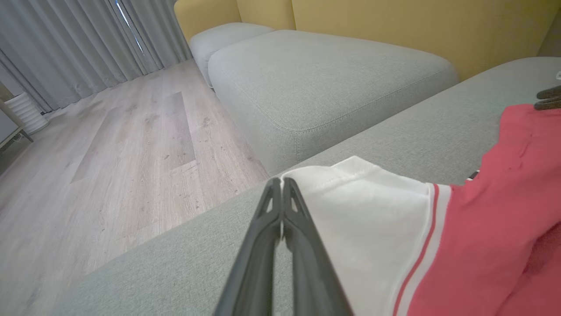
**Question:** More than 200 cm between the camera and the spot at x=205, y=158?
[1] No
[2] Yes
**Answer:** 1

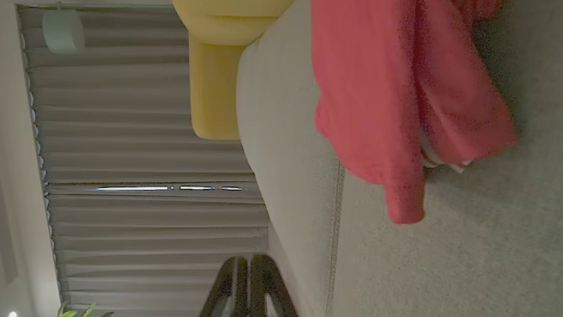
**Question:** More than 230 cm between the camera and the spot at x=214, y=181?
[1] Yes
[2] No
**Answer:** 1

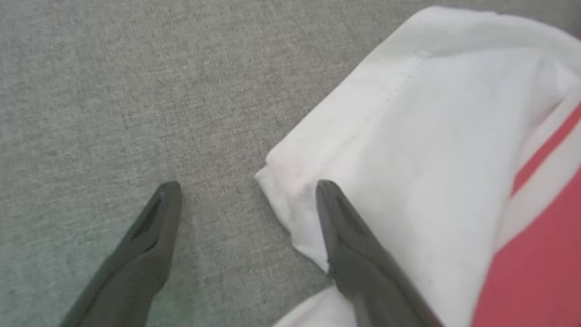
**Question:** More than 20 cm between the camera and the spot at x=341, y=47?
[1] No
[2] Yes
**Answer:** 1

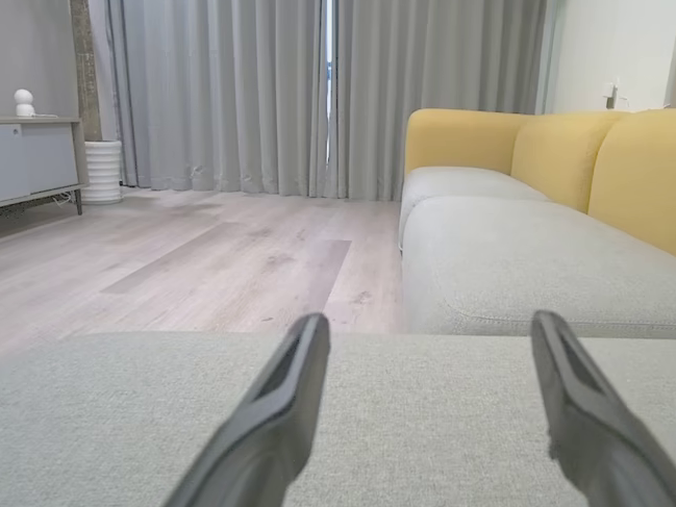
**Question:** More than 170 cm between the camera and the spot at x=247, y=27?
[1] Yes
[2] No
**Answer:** 1

